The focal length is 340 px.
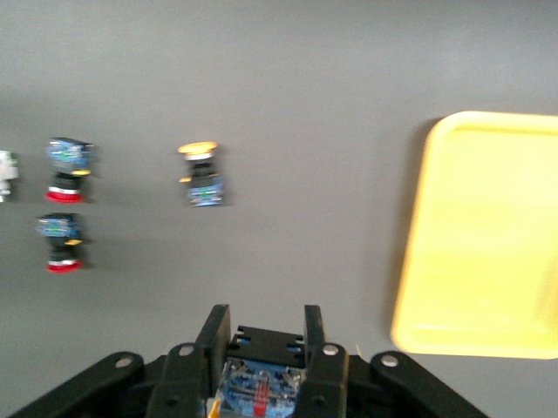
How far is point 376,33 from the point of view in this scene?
384 millimetres

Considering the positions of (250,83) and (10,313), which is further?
(10,313)

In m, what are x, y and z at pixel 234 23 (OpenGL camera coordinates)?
(-0.053, 0.213, -0.382)

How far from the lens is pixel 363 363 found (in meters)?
0.12

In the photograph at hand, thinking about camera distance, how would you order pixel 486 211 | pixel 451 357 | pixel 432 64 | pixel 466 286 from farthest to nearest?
pixel 451 357 > pixel 466 286 > pixel 486 211 > pixel 432 64

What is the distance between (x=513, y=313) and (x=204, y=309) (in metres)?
0.45

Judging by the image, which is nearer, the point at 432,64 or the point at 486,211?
the point at 432,64

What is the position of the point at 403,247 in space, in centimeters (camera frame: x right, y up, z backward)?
(16.6, -5.1, -45.9)

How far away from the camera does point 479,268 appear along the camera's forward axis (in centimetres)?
46.4

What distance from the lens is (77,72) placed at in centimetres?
39.9

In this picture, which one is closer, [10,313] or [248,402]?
[248,402]

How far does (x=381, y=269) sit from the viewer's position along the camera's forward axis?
46.9 cm

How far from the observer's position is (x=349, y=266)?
468mm

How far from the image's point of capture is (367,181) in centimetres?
43.3

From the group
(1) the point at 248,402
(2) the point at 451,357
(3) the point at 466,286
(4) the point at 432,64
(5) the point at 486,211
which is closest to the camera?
(1) the point at 248,402

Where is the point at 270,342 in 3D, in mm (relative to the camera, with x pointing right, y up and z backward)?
(-5, -60, -151)

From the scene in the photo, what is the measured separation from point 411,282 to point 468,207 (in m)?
0.12

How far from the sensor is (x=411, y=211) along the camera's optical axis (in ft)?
1.46

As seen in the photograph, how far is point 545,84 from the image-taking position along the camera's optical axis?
0.40 metres

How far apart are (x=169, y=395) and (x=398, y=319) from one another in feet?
1.43

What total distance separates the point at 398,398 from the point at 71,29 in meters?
0.48

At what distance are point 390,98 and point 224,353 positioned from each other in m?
0.36

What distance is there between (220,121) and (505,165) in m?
0.36
